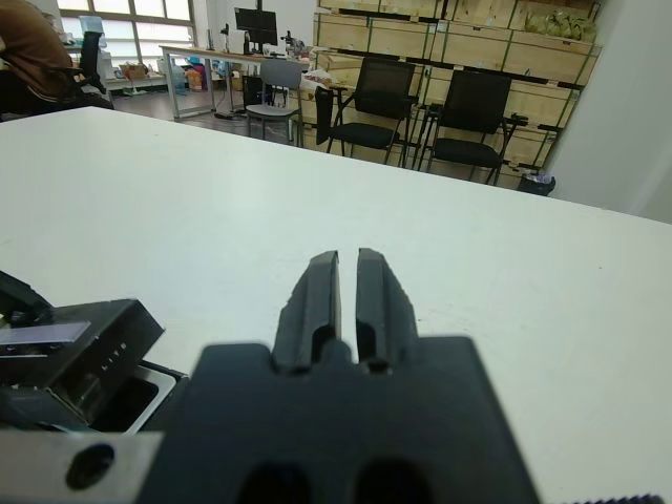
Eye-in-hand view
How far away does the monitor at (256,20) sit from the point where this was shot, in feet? 12.1
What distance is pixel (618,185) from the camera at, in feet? 6.8
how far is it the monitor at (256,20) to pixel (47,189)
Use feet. 14.5
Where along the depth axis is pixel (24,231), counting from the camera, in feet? 1.0
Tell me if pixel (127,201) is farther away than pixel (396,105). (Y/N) N
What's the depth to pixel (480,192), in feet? 1.9
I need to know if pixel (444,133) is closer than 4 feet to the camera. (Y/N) N
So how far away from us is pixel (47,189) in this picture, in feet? 1.3
